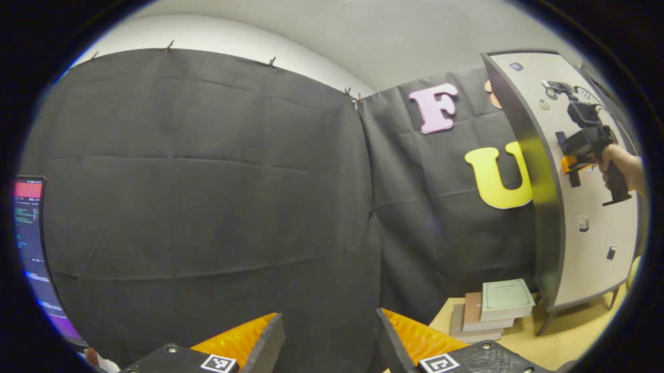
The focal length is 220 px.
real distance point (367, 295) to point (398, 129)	99 cm
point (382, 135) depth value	114 cm
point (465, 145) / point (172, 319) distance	136 cm
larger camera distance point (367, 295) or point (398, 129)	point (398, 129)
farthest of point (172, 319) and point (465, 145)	point (465, 145)
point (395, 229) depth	99 cm
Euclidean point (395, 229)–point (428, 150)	48 cm
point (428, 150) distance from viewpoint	96 cm
